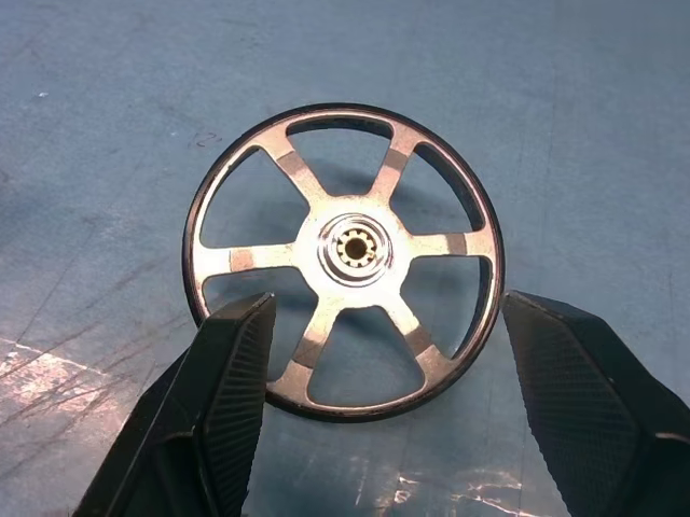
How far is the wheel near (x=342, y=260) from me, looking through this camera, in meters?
Estimated at 0.109m.
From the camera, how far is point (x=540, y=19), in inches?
Depth: 9.1in.
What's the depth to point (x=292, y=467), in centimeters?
The depth is 11.7cm.
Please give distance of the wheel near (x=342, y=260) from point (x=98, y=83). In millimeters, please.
Straight line: 140mm.
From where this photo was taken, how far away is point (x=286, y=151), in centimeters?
Its depth is about 11.4cm.
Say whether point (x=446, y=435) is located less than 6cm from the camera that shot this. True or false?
False.
